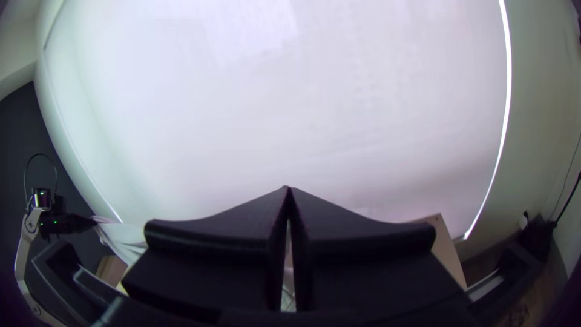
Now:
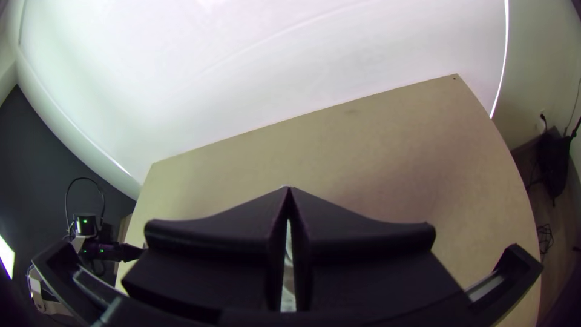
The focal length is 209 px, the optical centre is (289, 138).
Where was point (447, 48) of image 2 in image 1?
[436, 192]
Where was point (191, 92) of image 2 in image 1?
[206, 197]
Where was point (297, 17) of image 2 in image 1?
[313, 168]
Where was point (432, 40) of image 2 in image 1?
[424, 189]
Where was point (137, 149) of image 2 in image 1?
[139, 213]
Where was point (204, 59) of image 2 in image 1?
[224, 178]
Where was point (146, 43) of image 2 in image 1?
[171, 144]
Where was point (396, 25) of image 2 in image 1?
[395, 179]
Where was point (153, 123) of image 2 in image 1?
[162, 203]
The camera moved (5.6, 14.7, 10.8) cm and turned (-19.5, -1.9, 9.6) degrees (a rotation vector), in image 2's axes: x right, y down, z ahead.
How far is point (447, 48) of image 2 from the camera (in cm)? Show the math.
Same point in image 1: (436, 192)
Lens distortion: too large to triangulate
Estimated depth ≈ 37.8 cm
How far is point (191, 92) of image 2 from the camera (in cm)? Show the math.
Same point in image 1: (206, 197)
Lens distortion: too large to triangulate
Estimated depth ≈ 54.7 cm
